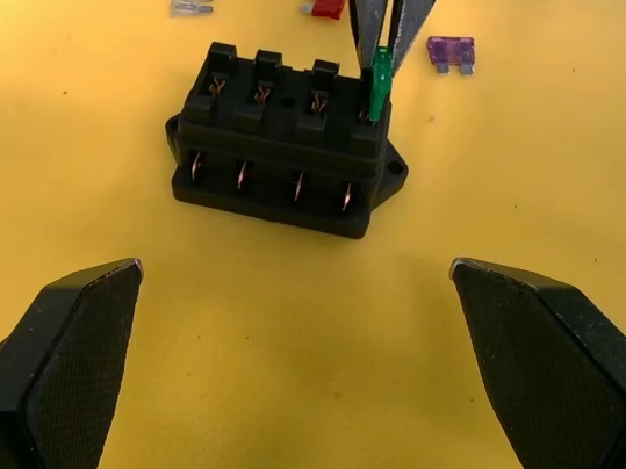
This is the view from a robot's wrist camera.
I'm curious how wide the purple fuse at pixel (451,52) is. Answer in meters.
0.020 meters
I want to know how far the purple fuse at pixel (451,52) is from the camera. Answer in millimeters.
193 millimeters
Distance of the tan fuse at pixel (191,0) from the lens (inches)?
8.3 inches
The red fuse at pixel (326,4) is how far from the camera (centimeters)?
20.8 centimeters
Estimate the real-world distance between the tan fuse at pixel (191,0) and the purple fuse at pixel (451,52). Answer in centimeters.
11.8 centimeters
